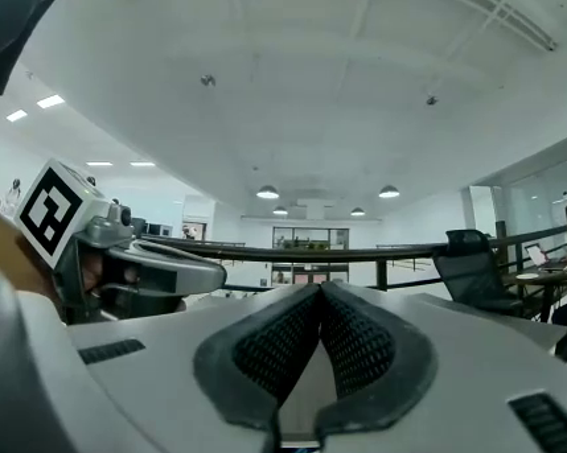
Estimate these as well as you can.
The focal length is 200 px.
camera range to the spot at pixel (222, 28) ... 178.2cm
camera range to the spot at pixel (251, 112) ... 345.4cm
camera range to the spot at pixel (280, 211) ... 665.8cm
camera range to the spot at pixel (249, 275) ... 789.3cm
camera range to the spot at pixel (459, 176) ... 297.9cm
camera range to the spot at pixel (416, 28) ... 129.1cm
